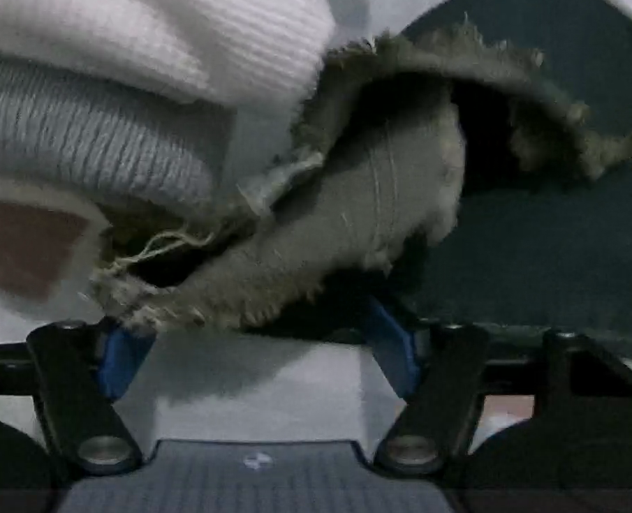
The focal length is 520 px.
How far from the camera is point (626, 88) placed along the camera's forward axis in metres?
0.198

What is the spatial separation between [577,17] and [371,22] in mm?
121

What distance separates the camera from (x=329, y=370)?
0.165 meters

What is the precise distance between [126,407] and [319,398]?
60mm

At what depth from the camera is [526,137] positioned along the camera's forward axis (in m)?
0.182

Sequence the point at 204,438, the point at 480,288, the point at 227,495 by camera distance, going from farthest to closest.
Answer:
the point at 480,288 → the point at 204,438 → the point at 227,495

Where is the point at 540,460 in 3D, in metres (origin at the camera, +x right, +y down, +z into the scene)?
(0.030, 0.028, 0.062)

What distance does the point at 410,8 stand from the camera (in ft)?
0.959

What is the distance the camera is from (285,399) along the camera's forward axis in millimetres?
158

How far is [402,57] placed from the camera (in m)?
0.117

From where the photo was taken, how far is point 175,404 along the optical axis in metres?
0.155

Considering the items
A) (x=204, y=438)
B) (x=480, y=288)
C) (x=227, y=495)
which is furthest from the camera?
(x=480, y=288)

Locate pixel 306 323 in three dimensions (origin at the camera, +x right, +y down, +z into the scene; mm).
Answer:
(-3, 22, 168)

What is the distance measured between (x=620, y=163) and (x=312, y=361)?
0.153m

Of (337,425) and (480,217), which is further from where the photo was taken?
(480,217)

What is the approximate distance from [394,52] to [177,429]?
0.401 feet

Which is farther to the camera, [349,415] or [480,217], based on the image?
[480,217]

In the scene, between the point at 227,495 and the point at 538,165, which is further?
the point at 538,165

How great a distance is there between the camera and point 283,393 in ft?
0.524

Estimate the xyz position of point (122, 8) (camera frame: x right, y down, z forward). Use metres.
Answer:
(-0.035, -0.045, 0.084)

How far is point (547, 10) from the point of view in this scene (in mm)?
200

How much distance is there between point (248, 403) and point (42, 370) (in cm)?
8.4

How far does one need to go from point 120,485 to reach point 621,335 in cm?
17.5
